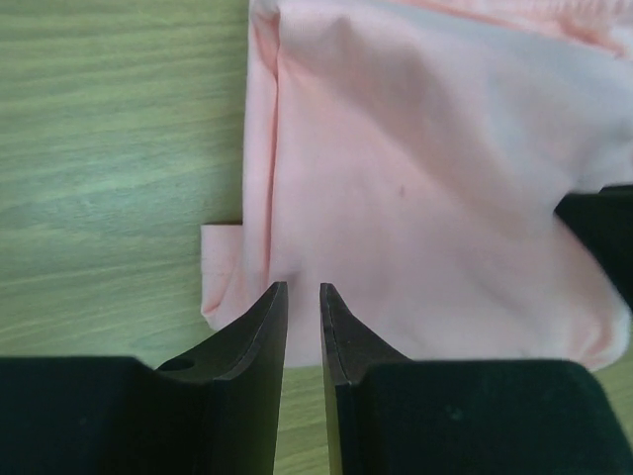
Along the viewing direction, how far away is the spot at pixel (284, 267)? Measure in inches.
Depth: 7.1 in.

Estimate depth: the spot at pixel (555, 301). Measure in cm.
Estimated at 20.9 cm.

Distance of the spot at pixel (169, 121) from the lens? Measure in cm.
I'd say 18.2 cm.

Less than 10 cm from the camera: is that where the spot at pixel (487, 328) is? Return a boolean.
False

